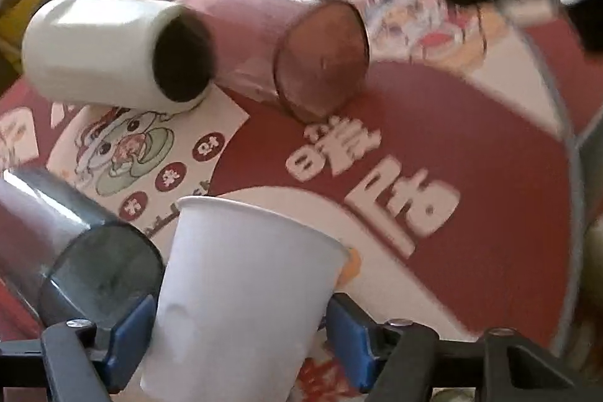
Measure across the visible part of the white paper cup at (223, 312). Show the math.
Physical span ≈ 4.8 cm
Opposite edges: (159, 295), (312, 336)
Apparent span = sqrt((312 - 159)^2 + (336 - 295)^2) = 158 px
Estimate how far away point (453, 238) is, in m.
0.169
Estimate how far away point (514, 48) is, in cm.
20.7
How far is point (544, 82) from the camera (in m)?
0.187
